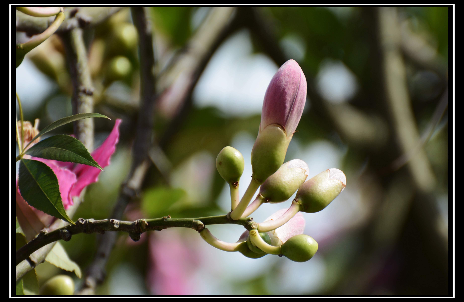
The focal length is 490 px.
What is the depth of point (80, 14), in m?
0.312
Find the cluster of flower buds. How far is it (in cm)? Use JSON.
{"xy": [276, 177], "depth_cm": 21.6}
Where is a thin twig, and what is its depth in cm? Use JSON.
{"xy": [125, 228], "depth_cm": 20.2}
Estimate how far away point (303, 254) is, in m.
0.201
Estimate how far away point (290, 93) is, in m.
0.216
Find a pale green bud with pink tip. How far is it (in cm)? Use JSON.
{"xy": [278, 119], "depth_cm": 21.6}
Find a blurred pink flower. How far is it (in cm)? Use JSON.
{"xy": [66, 183], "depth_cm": 25.9}
